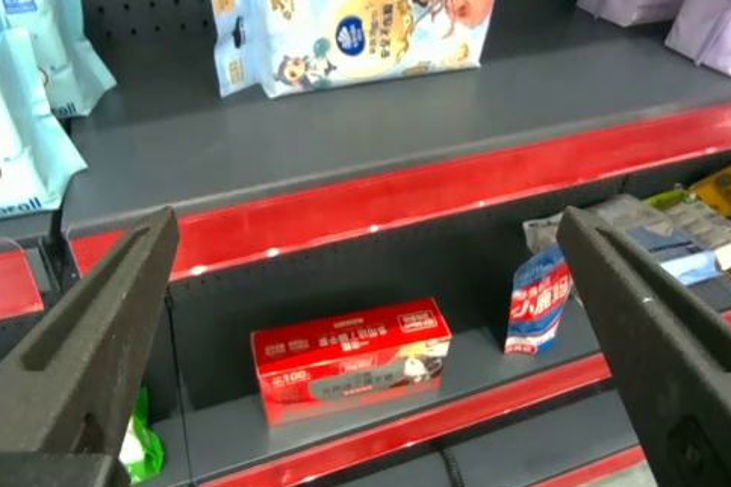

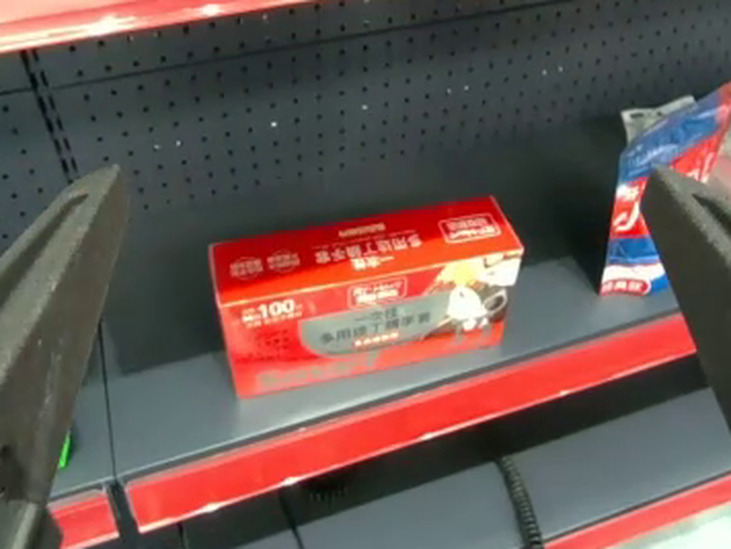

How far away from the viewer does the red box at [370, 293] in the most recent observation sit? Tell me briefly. Estimated at 51.6 cm.
